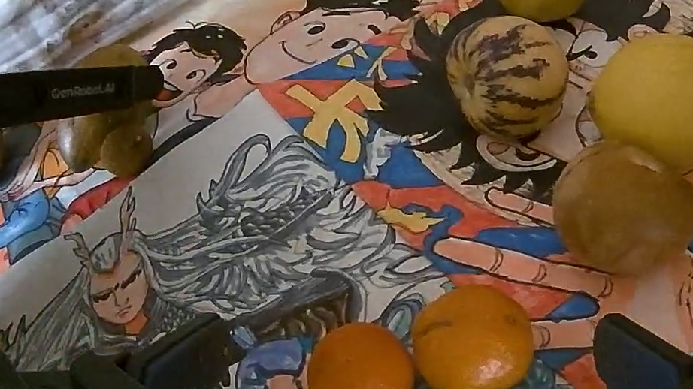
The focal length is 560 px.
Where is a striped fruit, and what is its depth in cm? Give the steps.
Pixel: (507, 67)
Edges: (487, 18), (533, 134)
Span in pixels = sqrt((533 - 487)^2 + (134 - 18)^2) = 125 px
Actual span ≈ 5.2 cm
Depth = focal length * actual span / span in pixels = 560 * 5.2 / 125 = 23.3 cm
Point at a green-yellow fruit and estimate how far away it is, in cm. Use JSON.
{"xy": [666, 94], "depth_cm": 19.2}
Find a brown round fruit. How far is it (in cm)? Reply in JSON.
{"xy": [624, 212], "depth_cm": 16.7}
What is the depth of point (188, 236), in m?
0.234
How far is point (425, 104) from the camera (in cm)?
27.1
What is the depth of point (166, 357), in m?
0.097
